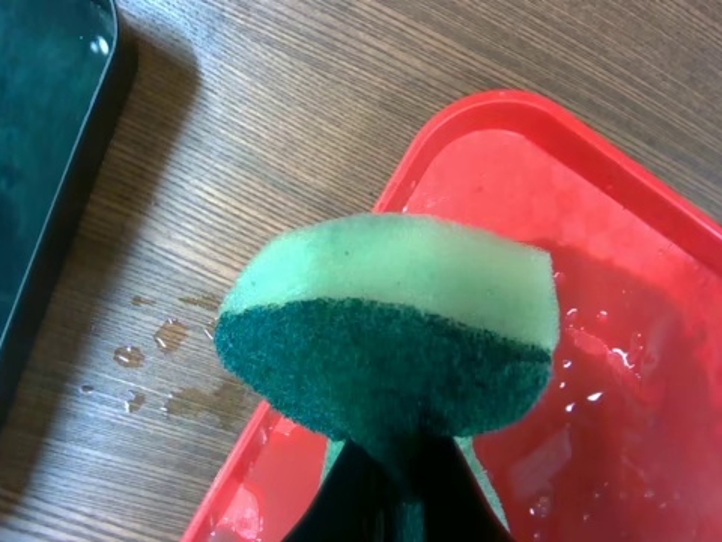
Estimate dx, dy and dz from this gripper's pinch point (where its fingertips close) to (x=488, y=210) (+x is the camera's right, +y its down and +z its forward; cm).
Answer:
(5.0, -6.2, 12.3)

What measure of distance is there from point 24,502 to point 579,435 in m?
0.261

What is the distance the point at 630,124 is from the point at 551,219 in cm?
6.0

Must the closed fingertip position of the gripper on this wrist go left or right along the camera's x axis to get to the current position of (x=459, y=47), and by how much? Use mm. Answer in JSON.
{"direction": "right", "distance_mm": 35}

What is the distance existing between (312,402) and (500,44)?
188mm

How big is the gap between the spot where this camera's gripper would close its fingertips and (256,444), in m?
0.146

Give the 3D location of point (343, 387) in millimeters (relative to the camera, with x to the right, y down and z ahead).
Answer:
(-3, 19, 79)

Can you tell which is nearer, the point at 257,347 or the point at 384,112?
the point at 257,347

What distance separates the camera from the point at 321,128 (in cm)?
20.9

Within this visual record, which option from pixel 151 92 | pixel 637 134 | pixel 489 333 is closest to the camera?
pixel 489 333

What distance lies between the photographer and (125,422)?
223 mm

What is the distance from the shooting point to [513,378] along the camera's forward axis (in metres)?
0.077

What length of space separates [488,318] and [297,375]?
32mm

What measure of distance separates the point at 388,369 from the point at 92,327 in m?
0.181

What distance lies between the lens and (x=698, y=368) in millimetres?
242

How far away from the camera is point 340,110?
0.683 feet

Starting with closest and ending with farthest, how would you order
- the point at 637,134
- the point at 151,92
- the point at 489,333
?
1. the point at 489,333
2. the point at 151,92
3. the point at 637,134

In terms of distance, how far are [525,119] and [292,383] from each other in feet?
0.554

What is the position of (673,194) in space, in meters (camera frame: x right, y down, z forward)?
(0.141, -0.034, 0.208)

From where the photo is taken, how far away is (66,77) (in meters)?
0.194

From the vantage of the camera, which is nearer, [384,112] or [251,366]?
[251,366]

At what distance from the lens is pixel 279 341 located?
8.0 cm

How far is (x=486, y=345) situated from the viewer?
0.075m

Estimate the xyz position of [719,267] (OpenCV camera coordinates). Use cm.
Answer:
(18.0, -0.2, 22.8)

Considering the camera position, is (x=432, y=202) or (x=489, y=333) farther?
(x=432, y=202)

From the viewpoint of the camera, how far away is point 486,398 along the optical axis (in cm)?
7.8

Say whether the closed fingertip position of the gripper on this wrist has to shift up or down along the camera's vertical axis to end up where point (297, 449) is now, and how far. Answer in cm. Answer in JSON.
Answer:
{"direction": "down", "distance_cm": 4.9}
